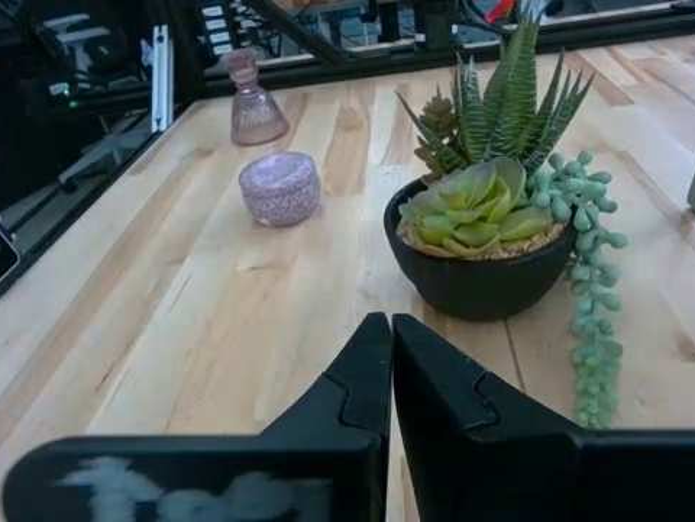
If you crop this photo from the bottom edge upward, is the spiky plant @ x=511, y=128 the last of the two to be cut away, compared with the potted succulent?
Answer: yes
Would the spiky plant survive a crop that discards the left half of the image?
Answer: yes
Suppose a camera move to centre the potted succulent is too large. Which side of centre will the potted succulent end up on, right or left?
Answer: left
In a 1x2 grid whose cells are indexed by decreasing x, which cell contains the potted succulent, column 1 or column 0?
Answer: column 0
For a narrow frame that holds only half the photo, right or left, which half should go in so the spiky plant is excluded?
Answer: left
